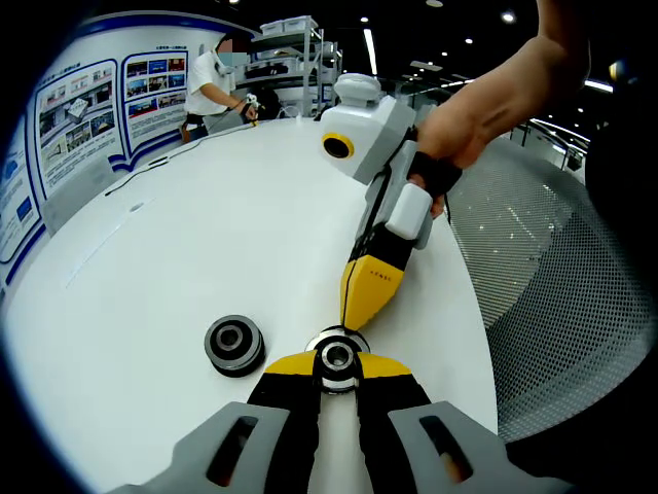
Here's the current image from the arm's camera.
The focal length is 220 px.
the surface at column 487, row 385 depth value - 110 millimetres
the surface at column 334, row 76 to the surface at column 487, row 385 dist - 3653 millimetres
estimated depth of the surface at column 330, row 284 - 191 millimetres
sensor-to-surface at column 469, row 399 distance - 105 millimetres
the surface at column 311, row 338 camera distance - 151 millimetres
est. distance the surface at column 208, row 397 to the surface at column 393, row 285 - 146 millimetres
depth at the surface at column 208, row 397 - 105 millimetres
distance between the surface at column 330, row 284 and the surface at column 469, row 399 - 151 millimetres
